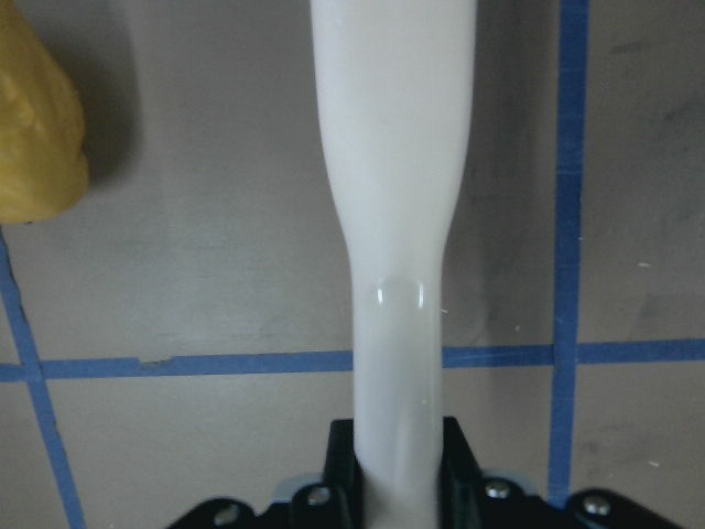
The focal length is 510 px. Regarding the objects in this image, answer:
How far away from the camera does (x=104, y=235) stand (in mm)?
223

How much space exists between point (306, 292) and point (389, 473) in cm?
10.9

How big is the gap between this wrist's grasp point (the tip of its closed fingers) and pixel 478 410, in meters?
0.086

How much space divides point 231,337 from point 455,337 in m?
0.100

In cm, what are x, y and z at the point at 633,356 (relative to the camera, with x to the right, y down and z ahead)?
(12.0, 3.9, 21.9)

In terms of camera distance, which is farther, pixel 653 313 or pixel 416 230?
pixel 653 313

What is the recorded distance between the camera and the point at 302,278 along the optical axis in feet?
0.726

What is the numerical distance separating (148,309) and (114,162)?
66 millimetres

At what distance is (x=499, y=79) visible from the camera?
190mm

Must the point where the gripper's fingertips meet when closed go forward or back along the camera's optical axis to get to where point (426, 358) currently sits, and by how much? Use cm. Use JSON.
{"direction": "back", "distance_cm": 3.3}

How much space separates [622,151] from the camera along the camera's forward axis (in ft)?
0.638

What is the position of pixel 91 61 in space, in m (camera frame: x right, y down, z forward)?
(-0.103, -0.081, 0.200)

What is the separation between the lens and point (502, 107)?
19.3 cm

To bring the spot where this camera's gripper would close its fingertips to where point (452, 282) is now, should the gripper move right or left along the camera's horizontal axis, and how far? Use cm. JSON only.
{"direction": "right", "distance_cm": 2.9}

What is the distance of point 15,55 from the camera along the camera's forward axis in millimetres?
155

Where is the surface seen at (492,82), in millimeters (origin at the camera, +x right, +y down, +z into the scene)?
(52, -69, 191)

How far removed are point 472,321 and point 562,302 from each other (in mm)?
38

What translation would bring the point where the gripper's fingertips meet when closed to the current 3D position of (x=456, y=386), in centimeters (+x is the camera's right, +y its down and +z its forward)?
(3.4, -0.4, 7.1)

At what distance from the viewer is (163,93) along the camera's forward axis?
7.94 inches

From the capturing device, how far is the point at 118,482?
0.867 feet

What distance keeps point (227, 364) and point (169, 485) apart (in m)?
0.080

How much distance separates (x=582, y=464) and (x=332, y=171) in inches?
7.66

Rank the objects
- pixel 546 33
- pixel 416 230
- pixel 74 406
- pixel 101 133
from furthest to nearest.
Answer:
1. pixel 74 406
2. pixel 101 133
3. pixel 546 33
4. pixel 416 230

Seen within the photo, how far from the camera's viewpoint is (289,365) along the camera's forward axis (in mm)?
235

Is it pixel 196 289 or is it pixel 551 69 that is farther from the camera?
pixel 196 289

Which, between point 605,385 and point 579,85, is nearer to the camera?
point 579,85

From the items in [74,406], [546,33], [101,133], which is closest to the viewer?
[546,33]
